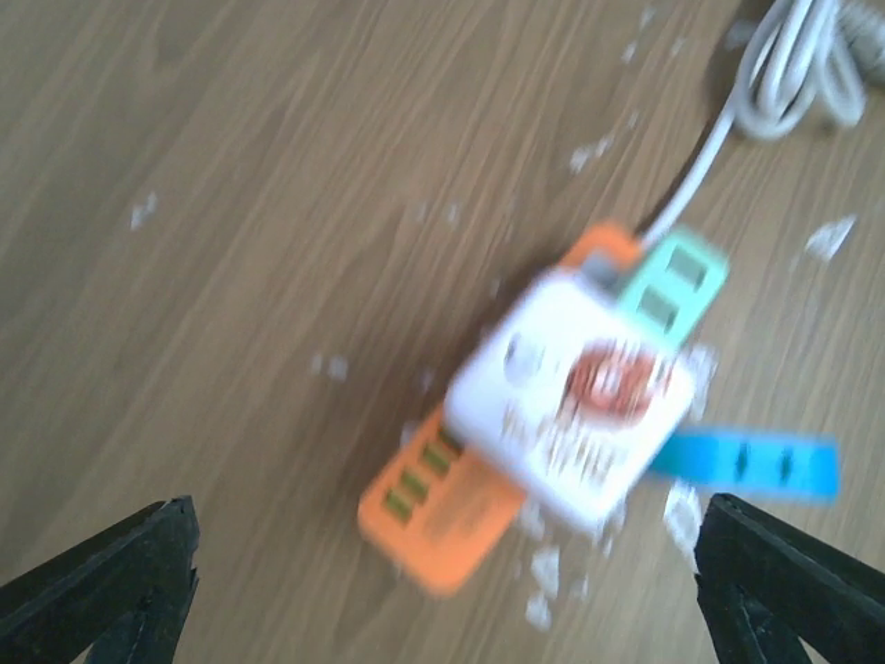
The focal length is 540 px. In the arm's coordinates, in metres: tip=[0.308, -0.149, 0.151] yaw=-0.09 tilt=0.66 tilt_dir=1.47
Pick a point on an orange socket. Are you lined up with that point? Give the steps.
Orange socket: pixel (415, 505)
Where the gripper would land if lowered vertically: (441, 493)
Offset right in the picture ≈ -0.010 m
Offset up in the picture ≈ -0.005 m
Picture right, in the arm's axes = (cos(yaw), sin(yaw)) = (cos(-0.09), sin(-0.09)) = (0.996, -0.090)
Picture up, in the arm's axes = (-sin(yaw), cos(yaw)) = (0.090, 0.996)
Move = offset right × picture right + offset up × picture up = -0.010 × (0.996, -0.090) + (-0.005) × (0.090, 0.996) = (-0.010, -0.004) m
Target = tip + move = (0.308, -0.149) + (-0.010, -0.004) = (0.298, -0.153) m
Distance to move = √((-0.010)² + (-0.004)²) = 0.011 m
Lined up (within 0.02 m)? 0.011 < 0.02, so yes
